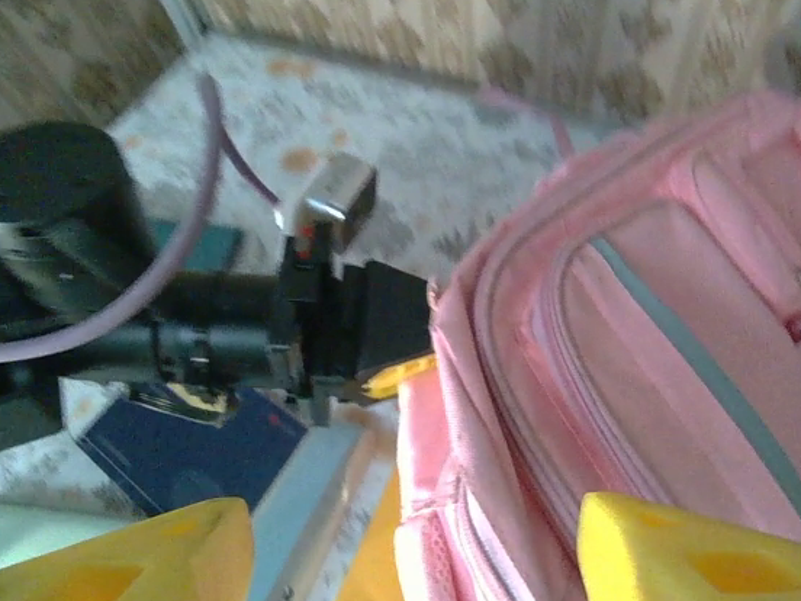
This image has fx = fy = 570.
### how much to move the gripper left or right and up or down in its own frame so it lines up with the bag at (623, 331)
95 mm right and 45 mm down

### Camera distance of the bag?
250 mm

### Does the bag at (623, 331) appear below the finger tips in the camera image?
no

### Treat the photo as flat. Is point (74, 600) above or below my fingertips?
below

